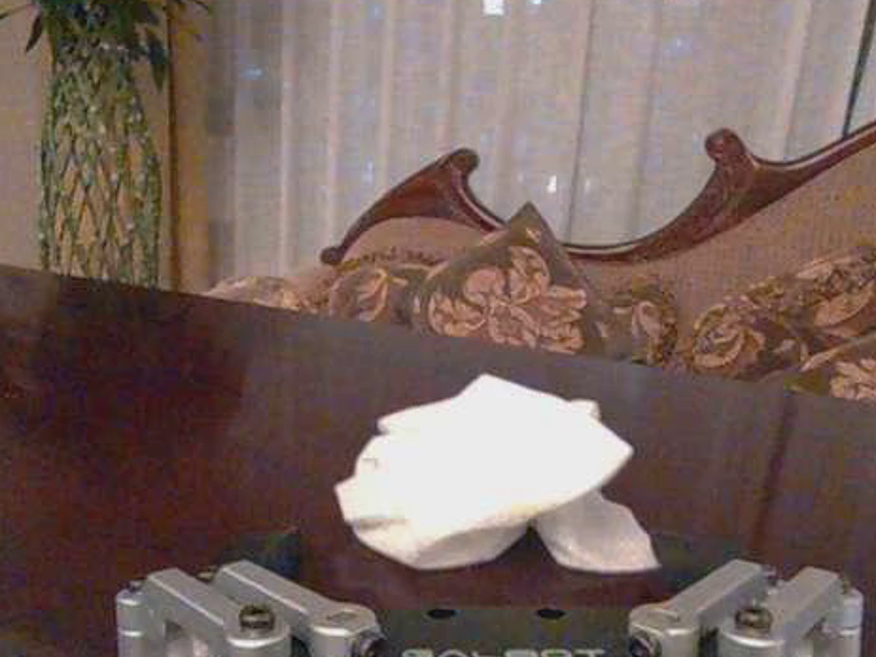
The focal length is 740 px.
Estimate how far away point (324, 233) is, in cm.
256.8
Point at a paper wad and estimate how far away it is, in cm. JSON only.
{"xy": [483, 476], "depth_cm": 20.2}
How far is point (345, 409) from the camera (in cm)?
32.4
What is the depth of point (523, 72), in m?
2.215
